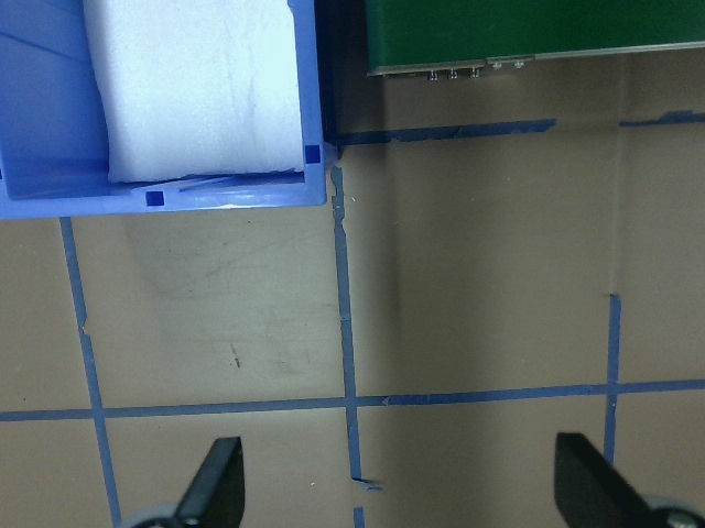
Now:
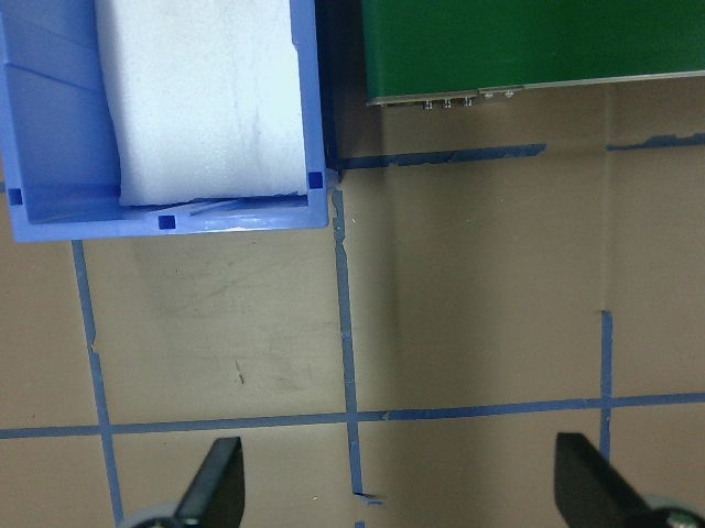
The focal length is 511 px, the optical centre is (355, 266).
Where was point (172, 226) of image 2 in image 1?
[160, 202]
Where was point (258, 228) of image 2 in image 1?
[252, 205]
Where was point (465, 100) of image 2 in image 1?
[472, 71]
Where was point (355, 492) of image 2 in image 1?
[353, 477]
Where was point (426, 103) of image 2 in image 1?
[431, 74]
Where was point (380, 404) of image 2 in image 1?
[380, 388]
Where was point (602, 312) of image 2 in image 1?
[610, 296]
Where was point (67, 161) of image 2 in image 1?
[51, 133]
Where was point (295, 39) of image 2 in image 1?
[291, 2]
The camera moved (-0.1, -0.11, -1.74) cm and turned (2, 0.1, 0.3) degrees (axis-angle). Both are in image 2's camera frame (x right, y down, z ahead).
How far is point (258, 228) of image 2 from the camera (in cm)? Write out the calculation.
Same point in image 1: (252, 205)
Lens distortion: small
With the camera's turn undone = (252, 205) rotated by (-2, -0.1, -0.3) degrees = (251, 224)
Disparity in x = 251 - 258 = -7 px, too small to triangulate
Depth by eye ≈ 32.0 cm
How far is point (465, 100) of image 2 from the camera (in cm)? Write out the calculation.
Same point in image 1: (472, 71)
Lens distortion: small
With the camera's turn undone = (472, 71) rotated by (-2, -0.1, -0.3) degrees = (469, 91)
Disparity in y = 91 - 100 = -9 px, too small to triangulate
Depth by eye ≈ 38.9 cm
